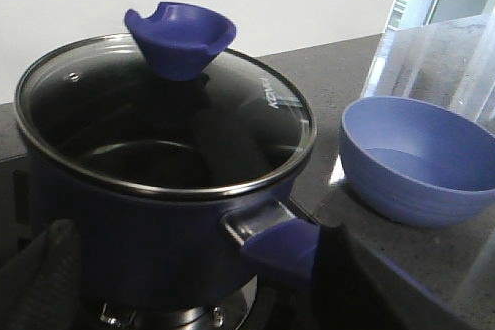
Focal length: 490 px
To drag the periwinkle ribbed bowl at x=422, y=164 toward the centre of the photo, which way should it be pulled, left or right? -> left
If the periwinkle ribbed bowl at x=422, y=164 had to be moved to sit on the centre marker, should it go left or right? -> left
